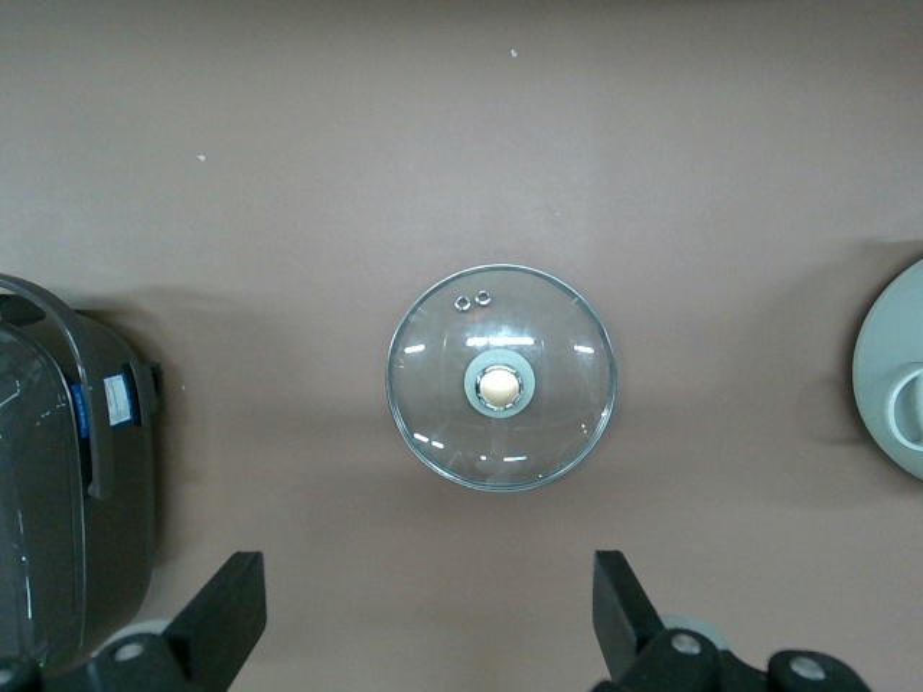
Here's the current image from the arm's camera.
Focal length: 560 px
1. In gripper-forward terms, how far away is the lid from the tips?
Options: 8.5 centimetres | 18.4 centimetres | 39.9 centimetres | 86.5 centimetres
39.9 centimetres
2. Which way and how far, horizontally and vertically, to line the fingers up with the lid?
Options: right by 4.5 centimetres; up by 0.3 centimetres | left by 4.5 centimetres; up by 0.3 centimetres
right by 4.5 centimetres; up by 0.3 centimetres
